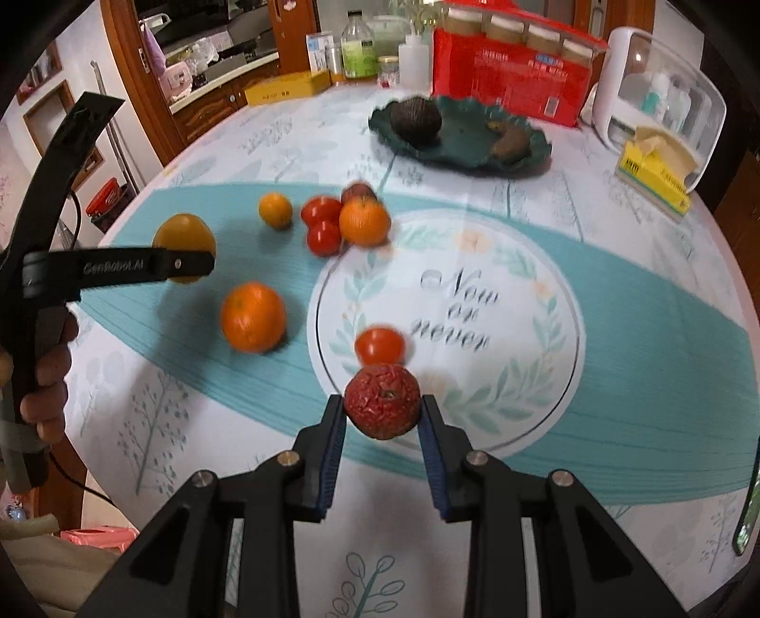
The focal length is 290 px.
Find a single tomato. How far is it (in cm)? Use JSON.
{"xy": [379, 346], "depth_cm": 16.0}
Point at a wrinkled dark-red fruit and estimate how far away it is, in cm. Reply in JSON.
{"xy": [383, 400], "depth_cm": 10.2}
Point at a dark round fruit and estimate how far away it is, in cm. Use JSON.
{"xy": [416, 120], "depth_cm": 25.9}
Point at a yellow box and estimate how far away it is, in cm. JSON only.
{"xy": [288, 91], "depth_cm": 44.3}
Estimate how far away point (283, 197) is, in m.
0.228
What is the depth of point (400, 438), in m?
0.156
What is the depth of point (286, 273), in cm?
21.7
